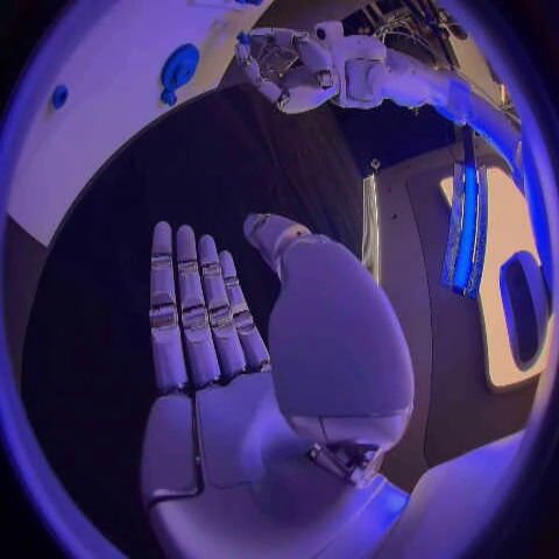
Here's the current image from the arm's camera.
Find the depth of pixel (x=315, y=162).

Roughly 1.07 m

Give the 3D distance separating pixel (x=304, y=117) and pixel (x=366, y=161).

Roughly 1.78 m

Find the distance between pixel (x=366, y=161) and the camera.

Roughly 2.10 m

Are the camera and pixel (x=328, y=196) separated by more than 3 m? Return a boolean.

False

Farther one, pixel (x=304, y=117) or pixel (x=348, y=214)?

Pixel (x=348, y=214)

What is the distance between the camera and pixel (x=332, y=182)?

Roughly 1.30 m

